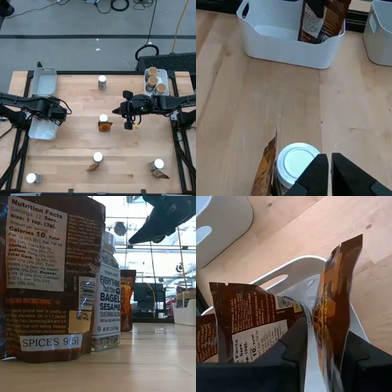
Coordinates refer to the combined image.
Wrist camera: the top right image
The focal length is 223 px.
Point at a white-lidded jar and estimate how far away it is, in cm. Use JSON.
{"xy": [295, 164], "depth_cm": 20.0}
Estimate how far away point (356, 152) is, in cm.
34.7
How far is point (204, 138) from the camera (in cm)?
32.0
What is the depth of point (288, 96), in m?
0.395
